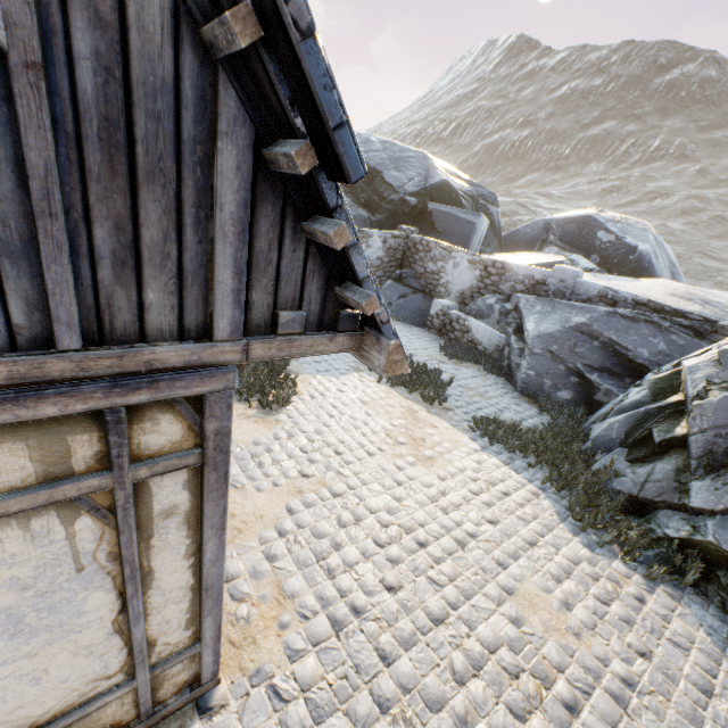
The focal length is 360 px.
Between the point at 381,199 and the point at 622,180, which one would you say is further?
the point at 622,180

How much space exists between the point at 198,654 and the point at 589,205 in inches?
2487

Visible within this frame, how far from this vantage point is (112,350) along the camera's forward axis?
59.9 inches

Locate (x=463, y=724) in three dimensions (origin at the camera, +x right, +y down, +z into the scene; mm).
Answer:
(860, 3112, 3146)

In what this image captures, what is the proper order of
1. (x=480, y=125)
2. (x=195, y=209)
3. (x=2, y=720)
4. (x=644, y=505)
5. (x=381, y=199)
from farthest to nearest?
(x=480, y=125)
(x=381, y=199)
(x=644, y=505)
(x=2, y=720)
(x=195, y=209)

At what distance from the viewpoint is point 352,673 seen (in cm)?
332

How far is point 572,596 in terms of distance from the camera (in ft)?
14.7

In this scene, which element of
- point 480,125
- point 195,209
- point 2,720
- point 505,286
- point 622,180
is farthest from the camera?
point 480,125

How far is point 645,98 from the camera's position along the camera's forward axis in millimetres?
68250

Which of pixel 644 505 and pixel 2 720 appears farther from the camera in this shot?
pixel 644 505

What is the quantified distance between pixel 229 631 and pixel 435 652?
2.02 metres

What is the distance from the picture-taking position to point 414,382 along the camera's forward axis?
28.7 feet

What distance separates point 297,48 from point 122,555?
245 centimetres

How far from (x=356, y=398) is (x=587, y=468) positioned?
4762mm

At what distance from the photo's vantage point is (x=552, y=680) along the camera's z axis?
3586 millimetres

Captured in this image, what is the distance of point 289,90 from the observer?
1316 millimetres

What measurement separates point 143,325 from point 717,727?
236 inches

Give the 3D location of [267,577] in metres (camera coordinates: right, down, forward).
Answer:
(-1.05, 2.33, 3.98)

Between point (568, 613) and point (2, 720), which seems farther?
point (568, 613)

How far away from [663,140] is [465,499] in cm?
8528

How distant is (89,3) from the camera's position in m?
1.12

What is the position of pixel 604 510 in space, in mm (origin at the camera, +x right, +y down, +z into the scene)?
(3818, 2320, 5777)

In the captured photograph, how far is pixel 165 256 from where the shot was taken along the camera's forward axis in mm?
1533
